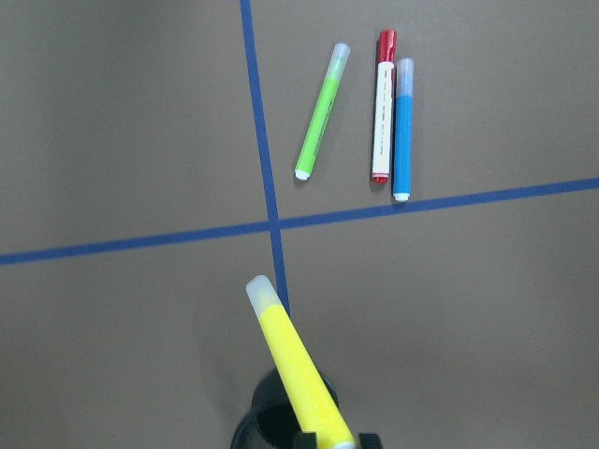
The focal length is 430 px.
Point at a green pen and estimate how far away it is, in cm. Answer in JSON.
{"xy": [311, 147], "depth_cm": 41.2}
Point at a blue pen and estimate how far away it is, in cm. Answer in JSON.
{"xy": [402, 166], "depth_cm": 40.7}
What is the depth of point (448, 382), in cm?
40.9
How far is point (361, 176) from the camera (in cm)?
42.0
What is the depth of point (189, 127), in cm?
42.7
